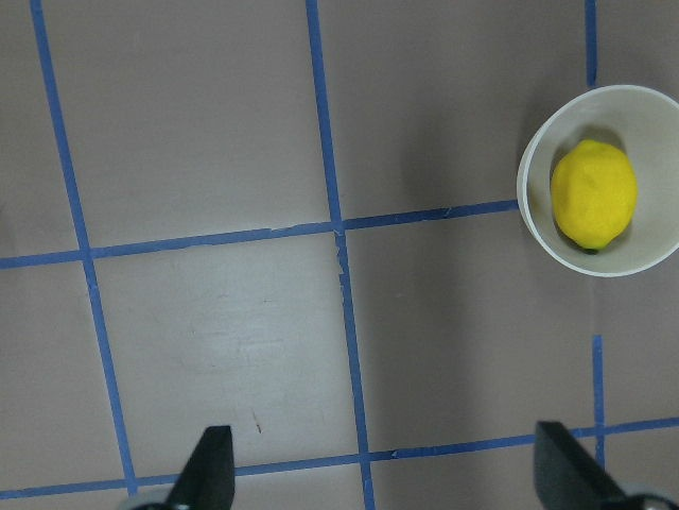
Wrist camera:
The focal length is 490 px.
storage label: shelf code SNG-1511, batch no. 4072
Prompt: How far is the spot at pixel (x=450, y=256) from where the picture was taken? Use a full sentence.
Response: The spot at pixel (x=450, y=256) is at a depth of 47.0 cm.

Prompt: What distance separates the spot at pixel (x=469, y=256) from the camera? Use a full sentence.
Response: The camera is separated from the spot at pixel (x=469, y=256) by 47.1 cm.

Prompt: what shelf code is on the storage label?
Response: SNG-1511

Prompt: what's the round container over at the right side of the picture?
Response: a bowl

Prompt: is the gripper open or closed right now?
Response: the gripper is open.

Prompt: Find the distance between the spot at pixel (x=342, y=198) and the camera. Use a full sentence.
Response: Along the camera's viewing axis, the spot at pixel (x=342, y=198) is 46.0 cm out.

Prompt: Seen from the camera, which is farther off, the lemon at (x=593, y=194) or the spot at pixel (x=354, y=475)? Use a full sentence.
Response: Looking at the lemon at (x=593, y=194) and the spot at pixel (x=354, y=475), the one further back is the spot at pixel (x=354, y=475).

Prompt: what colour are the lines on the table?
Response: blue

